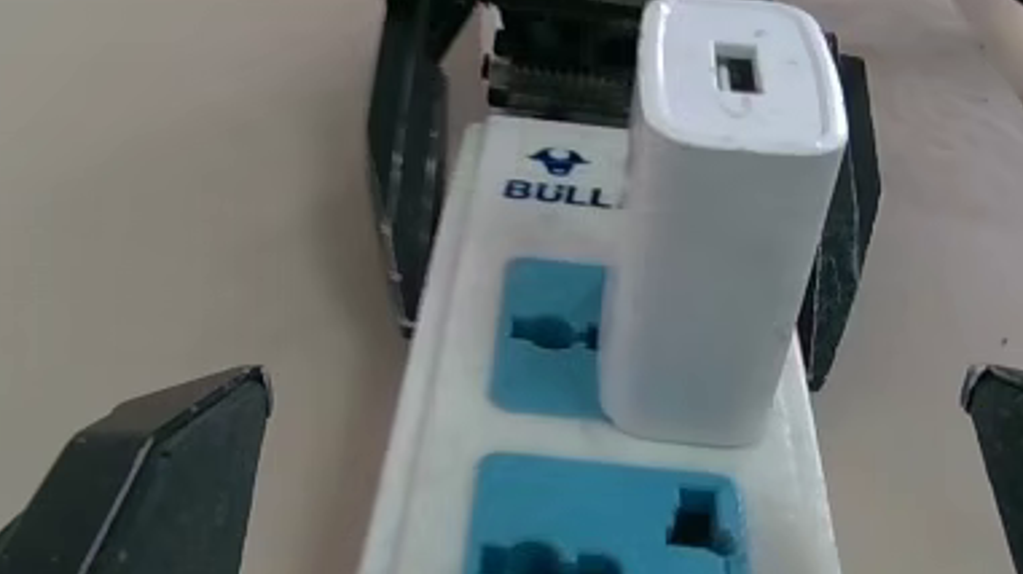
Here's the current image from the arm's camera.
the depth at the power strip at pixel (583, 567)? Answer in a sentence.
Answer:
Relative to the camera, the power strip at pixel (583, 567) sits at a depth of 5.1 inches.
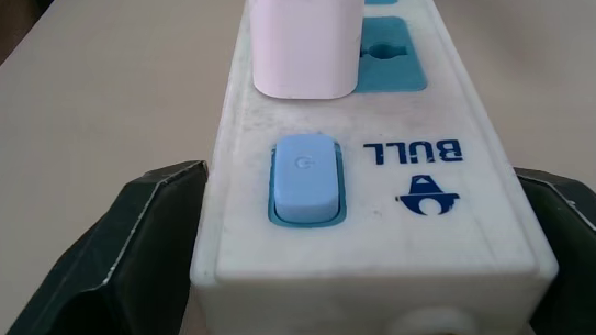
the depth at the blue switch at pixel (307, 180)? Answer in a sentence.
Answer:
Relative to the camera, the blue switch at pixel (307, 180) sits at a depth of 2.8 inches.
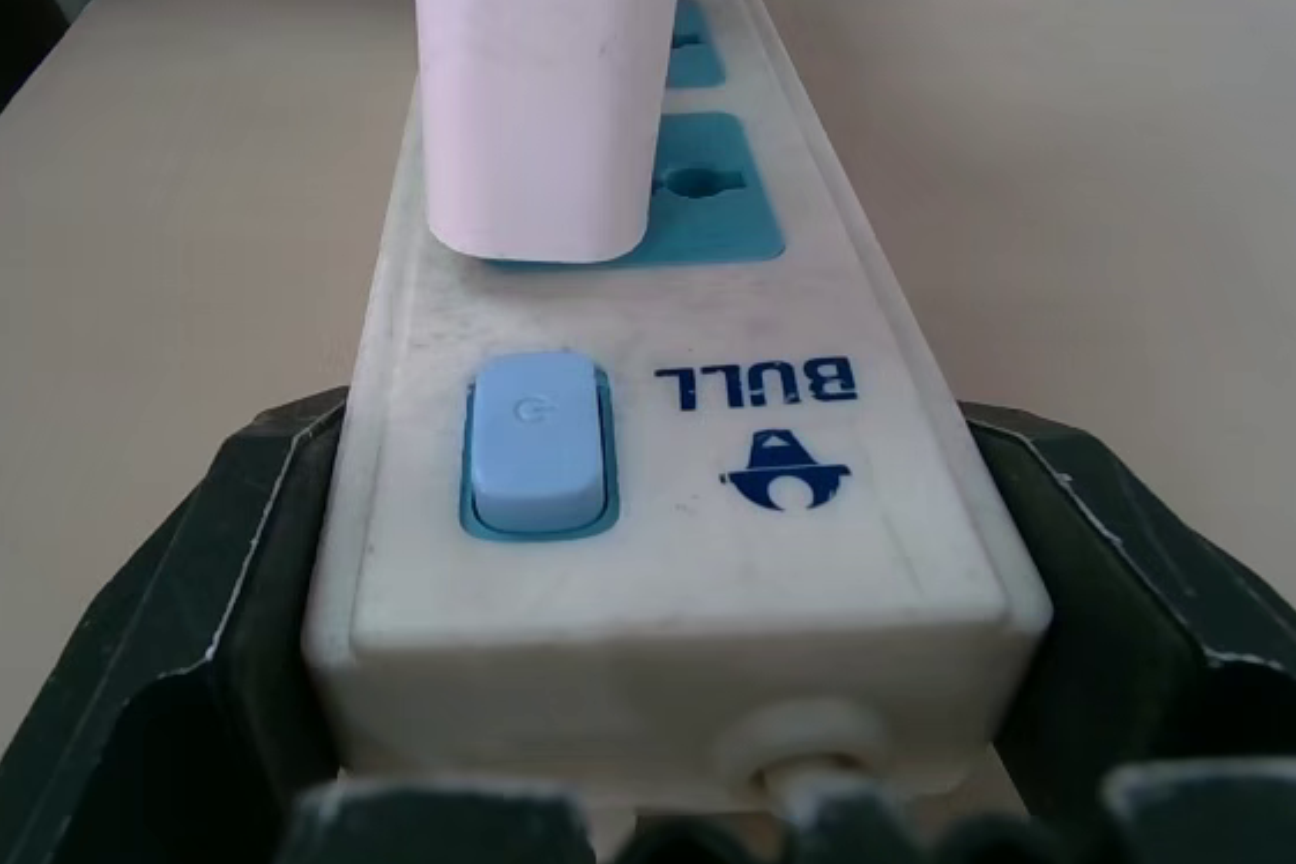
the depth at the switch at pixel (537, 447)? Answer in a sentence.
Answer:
Relative to the camera, the switch at pixel (537, 447) sits at a depth of 2.8 inches.
